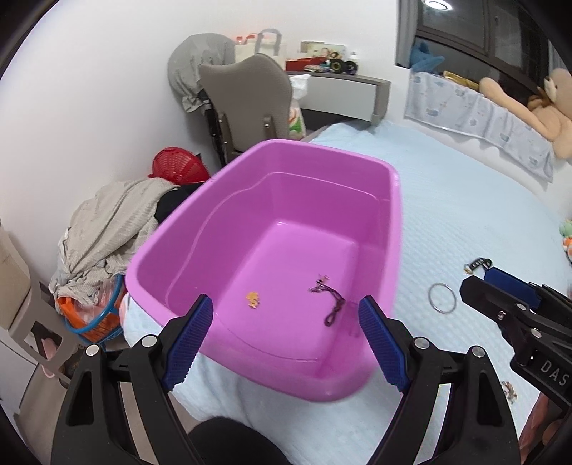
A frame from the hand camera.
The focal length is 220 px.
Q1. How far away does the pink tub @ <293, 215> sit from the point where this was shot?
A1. 0.473 metres

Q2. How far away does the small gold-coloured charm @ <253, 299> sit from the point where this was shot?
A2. 0.360 metres

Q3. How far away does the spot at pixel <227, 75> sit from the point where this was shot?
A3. 0.638 metres

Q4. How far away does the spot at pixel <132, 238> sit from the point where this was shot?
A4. 0.711 metres

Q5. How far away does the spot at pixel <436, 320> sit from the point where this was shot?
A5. 0.317 metres

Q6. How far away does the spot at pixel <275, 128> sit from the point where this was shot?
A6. 0.815 metres

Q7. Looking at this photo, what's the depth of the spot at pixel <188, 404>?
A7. 0.238 metres

